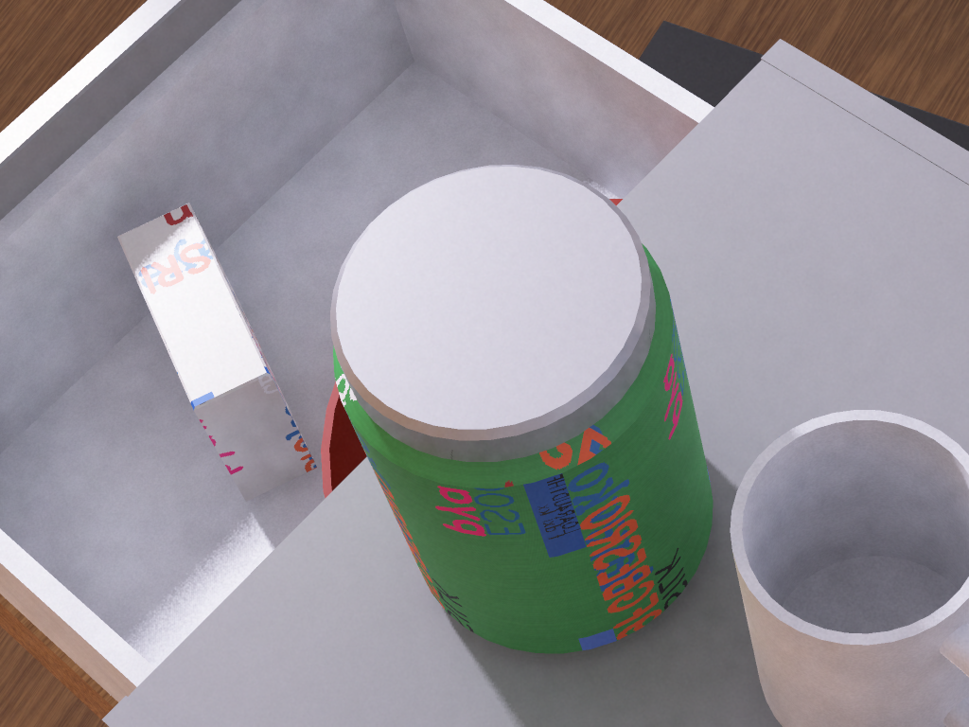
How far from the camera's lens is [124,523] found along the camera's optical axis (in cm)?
88.2

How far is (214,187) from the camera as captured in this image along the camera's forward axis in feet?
3.004

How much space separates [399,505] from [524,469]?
5.4 centimetres

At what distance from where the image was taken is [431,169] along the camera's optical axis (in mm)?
939

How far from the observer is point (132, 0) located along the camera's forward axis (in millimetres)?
2487

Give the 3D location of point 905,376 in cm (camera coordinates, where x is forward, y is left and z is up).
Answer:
(71.3, -12.4, -0.4)

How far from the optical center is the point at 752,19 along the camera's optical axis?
7.638ft

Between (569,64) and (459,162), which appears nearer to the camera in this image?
(569,64)

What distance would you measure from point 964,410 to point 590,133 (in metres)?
0.234

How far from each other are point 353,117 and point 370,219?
0.050m

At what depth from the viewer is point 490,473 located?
596mm

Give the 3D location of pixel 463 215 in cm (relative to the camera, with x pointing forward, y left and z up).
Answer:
(61.6, 0.5, 3.8)

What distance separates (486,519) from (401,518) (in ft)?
0.140

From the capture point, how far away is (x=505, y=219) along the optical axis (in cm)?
61.3

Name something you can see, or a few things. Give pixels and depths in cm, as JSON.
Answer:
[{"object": "jar", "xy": [525, 405], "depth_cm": 58.3}]

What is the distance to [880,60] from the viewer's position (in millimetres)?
2276

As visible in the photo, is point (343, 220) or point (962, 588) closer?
point (962, 588)

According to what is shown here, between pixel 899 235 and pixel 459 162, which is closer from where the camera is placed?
pixel 899 235
